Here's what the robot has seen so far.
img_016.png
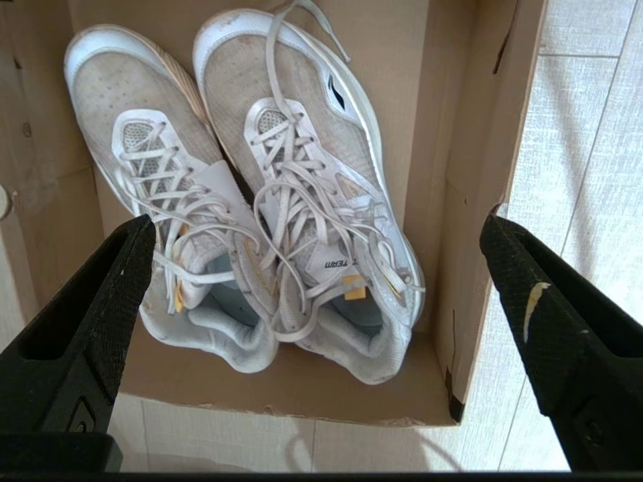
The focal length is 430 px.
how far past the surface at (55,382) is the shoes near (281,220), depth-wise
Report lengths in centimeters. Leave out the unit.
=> 23.3
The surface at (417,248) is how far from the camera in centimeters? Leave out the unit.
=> 38.9
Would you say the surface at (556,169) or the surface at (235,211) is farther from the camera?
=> surface at (556,169)
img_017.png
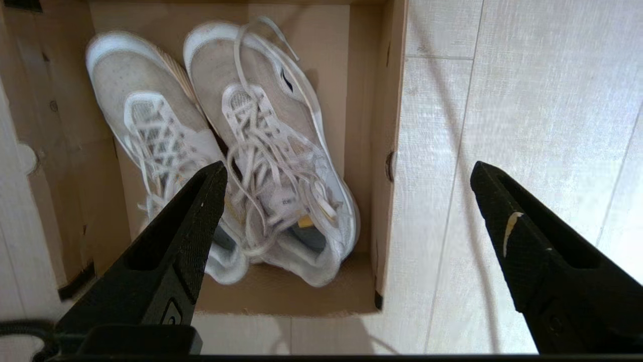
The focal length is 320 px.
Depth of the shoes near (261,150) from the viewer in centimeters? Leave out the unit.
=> 31.4
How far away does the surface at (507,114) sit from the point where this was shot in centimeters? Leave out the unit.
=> 37.5
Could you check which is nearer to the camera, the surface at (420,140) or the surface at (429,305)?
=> surface at (420,140)
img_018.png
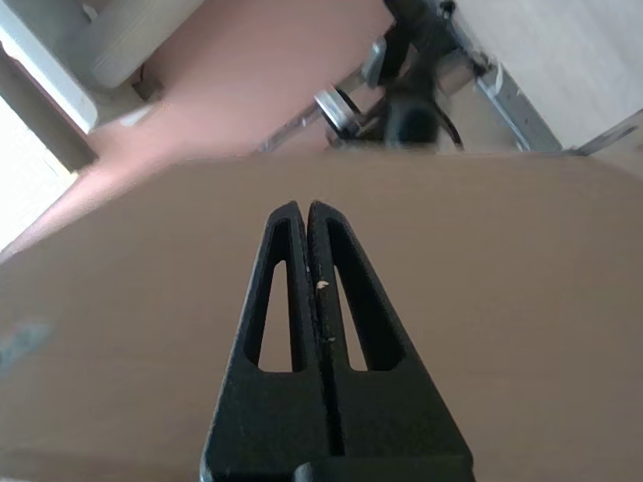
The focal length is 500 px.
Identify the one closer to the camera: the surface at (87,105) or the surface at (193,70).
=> surface at (87,105)
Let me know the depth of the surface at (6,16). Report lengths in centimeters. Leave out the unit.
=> 97.8
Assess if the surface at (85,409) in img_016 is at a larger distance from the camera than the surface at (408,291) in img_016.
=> nope
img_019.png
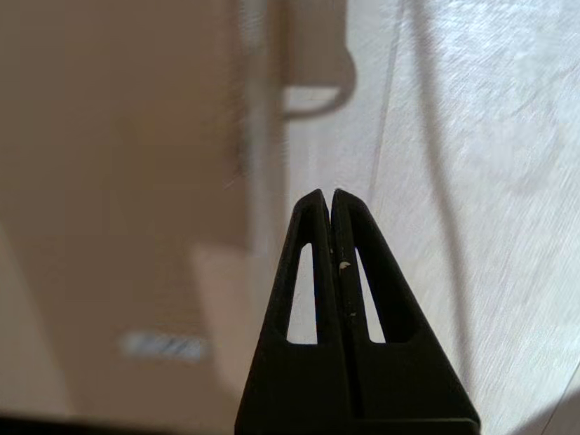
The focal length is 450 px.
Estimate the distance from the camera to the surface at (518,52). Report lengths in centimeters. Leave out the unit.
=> 26.9
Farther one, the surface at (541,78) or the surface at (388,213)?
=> surface at (388,213)
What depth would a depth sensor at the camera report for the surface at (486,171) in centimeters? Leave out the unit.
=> 30.7
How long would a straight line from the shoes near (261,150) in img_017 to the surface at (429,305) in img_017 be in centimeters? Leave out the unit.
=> 32.2
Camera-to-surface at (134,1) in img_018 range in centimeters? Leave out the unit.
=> 108.9
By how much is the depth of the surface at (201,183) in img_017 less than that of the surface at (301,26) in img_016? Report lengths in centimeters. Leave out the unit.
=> 21.6
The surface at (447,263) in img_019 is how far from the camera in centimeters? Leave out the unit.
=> 34.2
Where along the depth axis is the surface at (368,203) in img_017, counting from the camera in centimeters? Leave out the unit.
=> 40.4
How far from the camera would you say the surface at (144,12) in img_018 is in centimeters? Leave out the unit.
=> 110.1
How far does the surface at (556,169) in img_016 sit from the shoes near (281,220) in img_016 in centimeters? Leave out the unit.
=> 23.1
